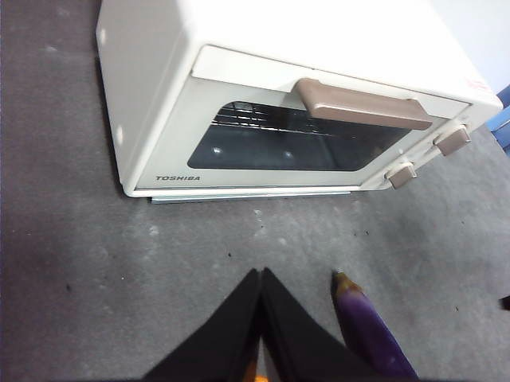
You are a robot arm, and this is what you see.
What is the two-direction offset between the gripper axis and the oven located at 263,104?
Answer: right 1 millimeter and up 38 millimeters
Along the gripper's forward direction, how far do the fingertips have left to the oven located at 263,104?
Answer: about 169 millimeters
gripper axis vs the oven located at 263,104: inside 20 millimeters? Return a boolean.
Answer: false
